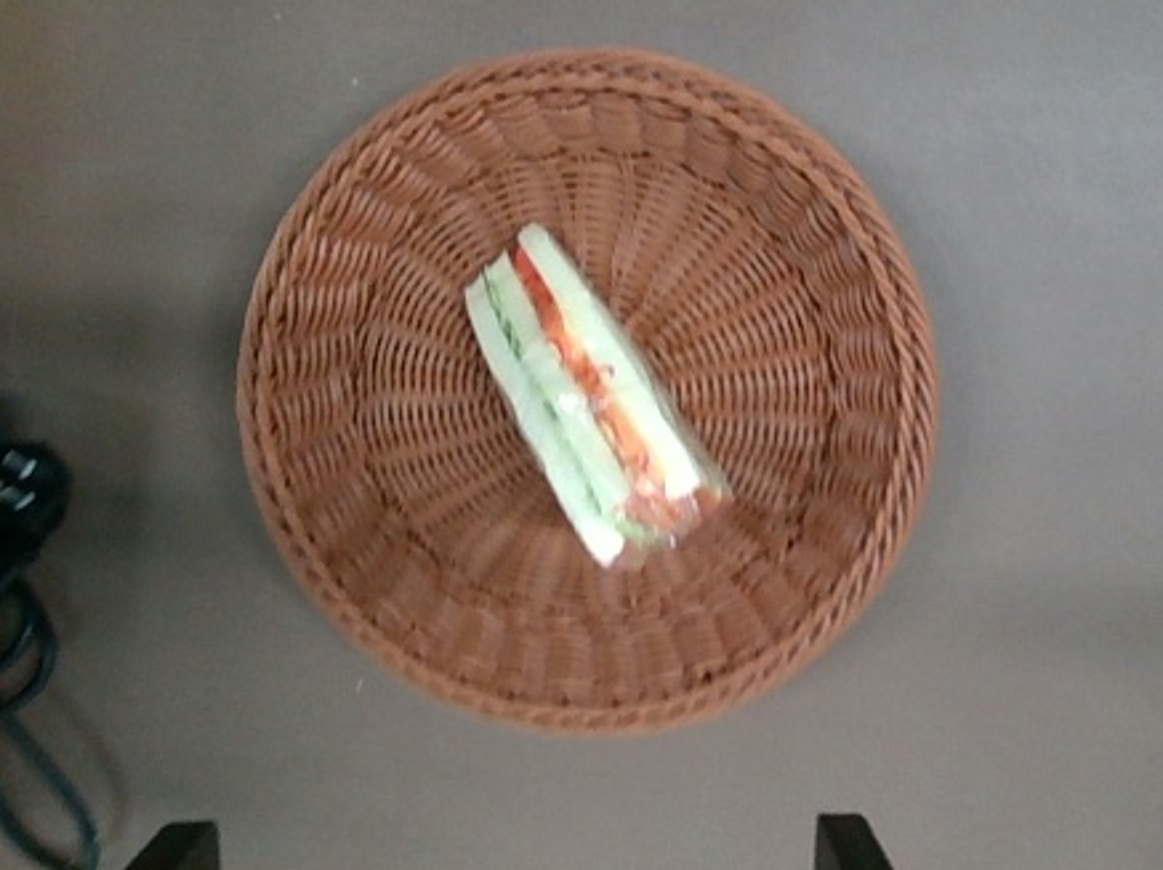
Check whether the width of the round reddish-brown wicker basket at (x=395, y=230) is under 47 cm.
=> yep
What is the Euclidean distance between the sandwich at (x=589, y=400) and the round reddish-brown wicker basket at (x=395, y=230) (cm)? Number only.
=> 13.5
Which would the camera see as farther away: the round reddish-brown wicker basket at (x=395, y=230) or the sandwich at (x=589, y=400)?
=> round reddish-brown wicker basket
